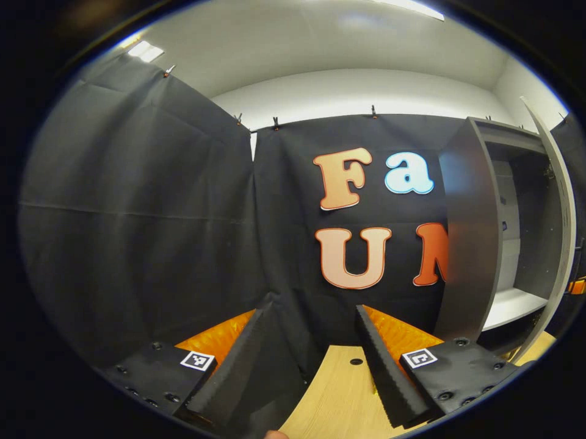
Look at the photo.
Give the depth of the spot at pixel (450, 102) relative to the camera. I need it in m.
1.025m.
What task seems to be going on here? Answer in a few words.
Possibly opening or closing a cabinet
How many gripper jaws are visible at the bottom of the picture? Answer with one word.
Two
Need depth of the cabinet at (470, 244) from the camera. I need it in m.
0.385m.
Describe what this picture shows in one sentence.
A fisheye view from a gripper shows a wooden surface, black cloth hung with large colourful letters, and a grey cabinet with an open door on the right.
